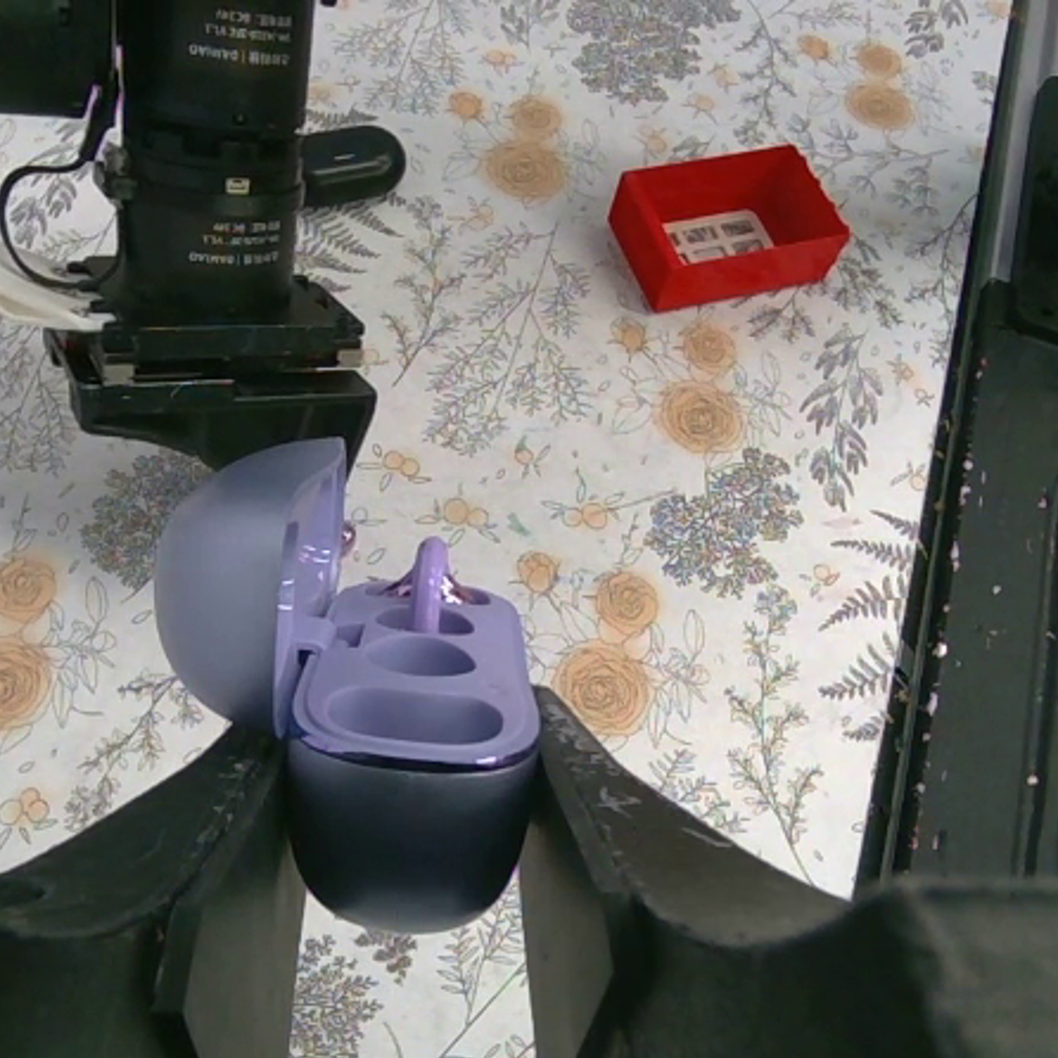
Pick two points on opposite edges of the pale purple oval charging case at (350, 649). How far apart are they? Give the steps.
True size ≈ 5.9 cm
Endpoints: (235, 464), (501, 891)
Size in the image = √((501 - 235)² + (891 - 464)²) = 503 px
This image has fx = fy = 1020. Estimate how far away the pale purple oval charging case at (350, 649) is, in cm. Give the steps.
Distance from the camera = focal length · true size / size in the image = 1020 · 5.9 / 503 = 12.0 cm
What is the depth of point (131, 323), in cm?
31.5
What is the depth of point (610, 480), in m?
0.46
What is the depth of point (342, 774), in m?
0.11
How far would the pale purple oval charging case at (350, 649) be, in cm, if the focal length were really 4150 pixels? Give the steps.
Distance from the camera = focal length · true size / size in the image = 4150 · 5.9 / 503 = 48.7 cm
